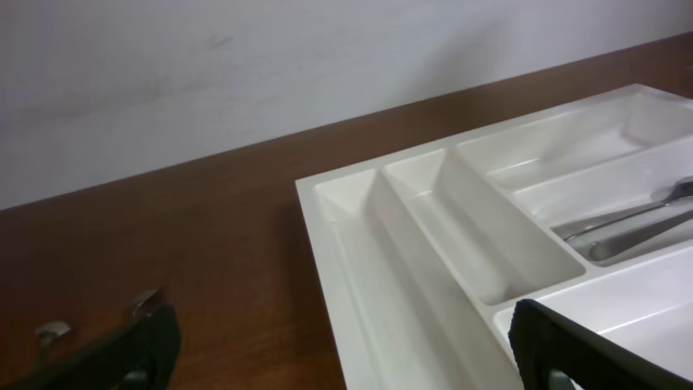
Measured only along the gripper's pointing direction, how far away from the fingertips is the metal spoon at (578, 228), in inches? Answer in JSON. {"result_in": 8.0}
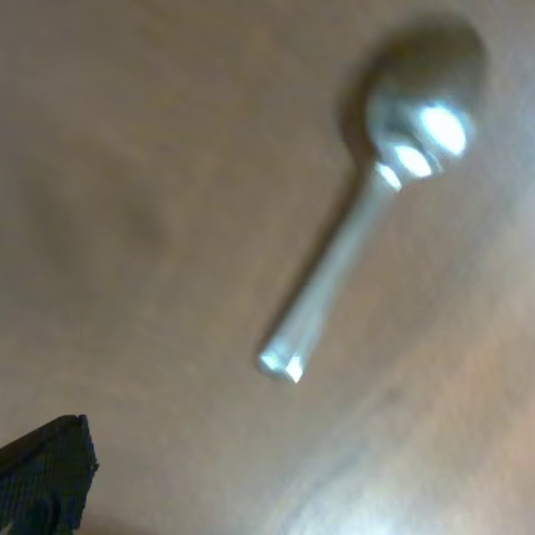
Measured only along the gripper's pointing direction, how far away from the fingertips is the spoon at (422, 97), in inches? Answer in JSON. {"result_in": 5.7}
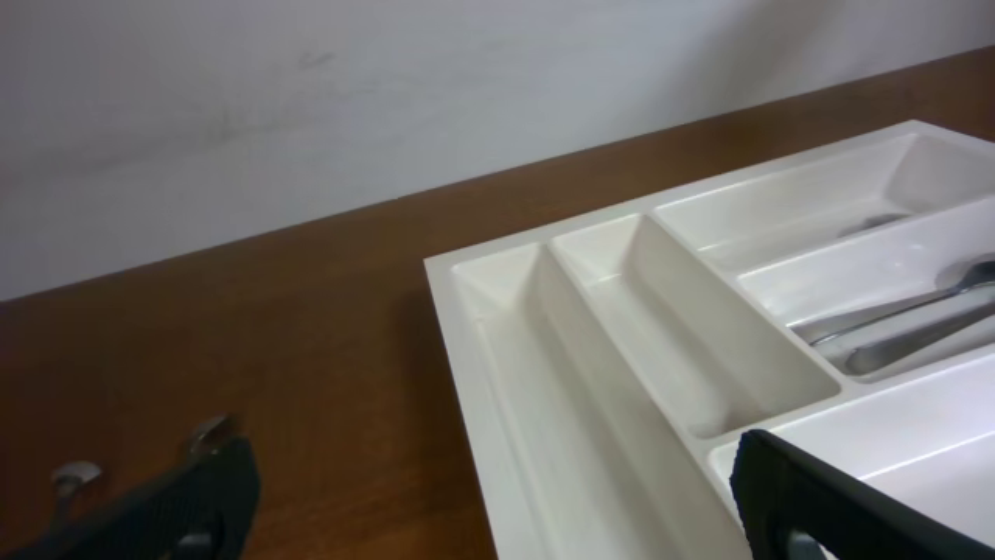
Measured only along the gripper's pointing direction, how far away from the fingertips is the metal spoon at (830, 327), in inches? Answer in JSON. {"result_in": 8.0}
